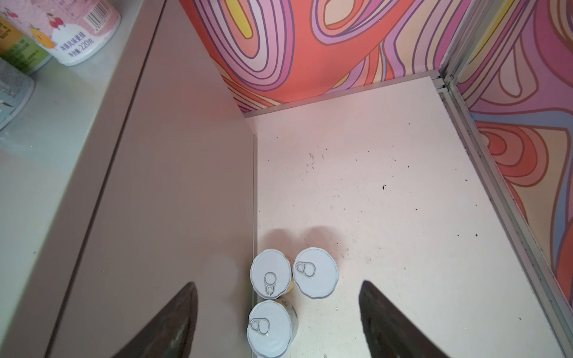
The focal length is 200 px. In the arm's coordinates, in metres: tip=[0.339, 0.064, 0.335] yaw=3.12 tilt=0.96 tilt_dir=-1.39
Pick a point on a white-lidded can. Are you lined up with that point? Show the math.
White-lidded can: pixel (315, 269)
Going straight down, the gripper lands at: (316, 288)
Error right in the image ≈ -0.001 m
Error up in the image ≈ 0.026 m
Image right, in the arm's axes = (cos(yaw), sin(yaw)) = (cos(3.12), sin(3.12)) = (-1.000, 0.022)
Image up, in the arm's axes = (-sin(yaw), cos(yaw)) = (-0.022, -1.000)
Move = error right * image right + error up * image up = -0.001 * (-1.000, 0.022) + 0.026 * (-0.022, -1.000) = (0.000, -0.026) m
Target = tip + move = (0.339, 0.064) + (0.000, -0.026) = (0.339, 0.038) m
Length of the move = sqrt(0.000^2 + (-0.026)^2) = 0.026 m
Lined up (within 0.02 m)? 0.026 >= 0.02, so no
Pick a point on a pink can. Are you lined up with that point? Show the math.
Pink can: pixel (72, 27)
Going straight down, the gripper lands at: (316, 288)
Error right in the image ≈ -0.165 m
Error up in the image ≈ 0.191 m
Image right, in the arm's axes = (cos(yaw), sin(yaw)) = (cos(3.12), sin(3.12)) = (-1.000, 0.022)
Image up, in the arm's axes = (-sin(yaw), cos(yaw)) = (-0.022, -1.000)
Move = error right * image right + error up * image up = -0.165 * (-1.000, 0.022) + 0.191 * (-0.022, -1.000) = (0.161, -0.195) m
Target = tip + move = (0.339, 0.064) + (0.161, -0.195) = (0.500, -0.131) m
Length of the move = sqrt(0.161^2 + (-0.195)^2) = 0.253 m
Lined up (within 0.02 m)? 0.253 >= 0.02, so no
